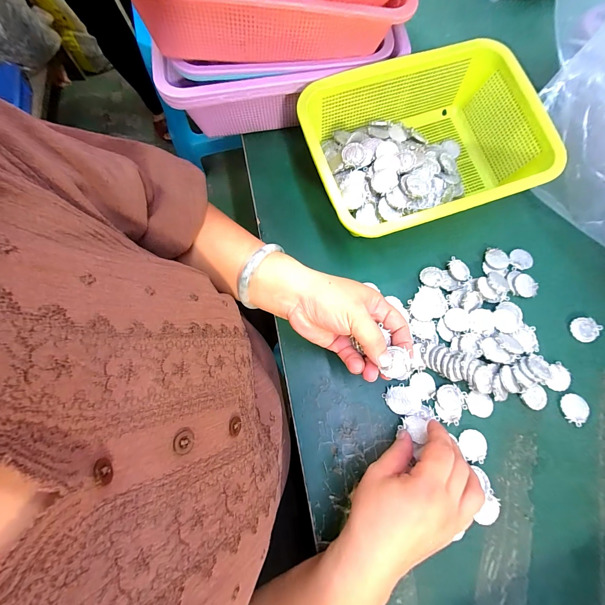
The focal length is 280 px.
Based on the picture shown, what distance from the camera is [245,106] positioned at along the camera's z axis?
0.340m

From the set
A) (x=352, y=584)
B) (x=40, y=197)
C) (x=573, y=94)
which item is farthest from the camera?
(x=573, y=94)

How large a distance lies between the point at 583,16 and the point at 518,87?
0.162m

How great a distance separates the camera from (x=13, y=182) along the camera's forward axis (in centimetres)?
13.4

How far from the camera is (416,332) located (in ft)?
1.034

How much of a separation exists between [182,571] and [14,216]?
7.79 inches

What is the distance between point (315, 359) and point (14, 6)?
168.7cm

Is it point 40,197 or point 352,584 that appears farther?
point 352,584

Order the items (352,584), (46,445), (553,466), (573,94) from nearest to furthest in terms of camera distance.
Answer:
(46,445) < (352,584) < (553,466) < (573,94)

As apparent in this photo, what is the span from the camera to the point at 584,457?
0.285m

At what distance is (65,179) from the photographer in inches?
6.47

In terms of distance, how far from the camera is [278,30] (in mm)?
291

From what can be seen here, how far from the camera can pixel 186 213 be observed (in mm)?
256

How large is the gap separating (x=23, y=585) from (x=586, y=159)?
550 mm

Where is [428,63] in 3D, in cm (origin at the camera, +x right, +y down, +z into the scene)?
(15.1, -28.6, 33.3)

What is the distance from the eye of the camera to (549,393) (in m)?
0.301

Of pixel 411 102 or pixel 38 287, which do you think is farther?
pixel 411 102

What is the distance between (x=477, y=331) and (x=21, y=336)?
0.371 m

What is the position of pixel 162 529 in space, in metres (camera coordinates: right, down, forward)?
(-0.074, 0.121, 0.148)

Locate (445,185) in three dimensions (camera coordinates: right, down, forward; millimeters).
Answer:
(179, -146, 349)

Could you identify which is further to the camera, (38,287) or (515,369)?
(515,369)

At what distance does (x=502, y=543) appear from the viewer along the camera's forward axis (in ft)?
0.873

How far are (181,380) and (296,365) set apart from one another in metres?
0.161
